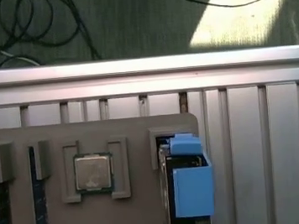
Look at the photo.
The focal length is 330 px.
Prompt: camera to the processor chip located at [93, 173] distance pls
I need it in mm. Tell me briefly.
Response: The processor chip located at [93, 173] appears at a camera distance of 312mm.

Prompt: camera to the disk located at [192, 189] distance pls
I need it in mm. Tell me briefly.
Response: The disk located at [192, 189] appears at a camera distance of 174mm.

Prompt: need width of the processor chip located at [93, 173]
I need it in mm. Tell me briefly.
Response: A grasp on the processor chip located at [93, 173] requires a jaw opening of about 34mm.

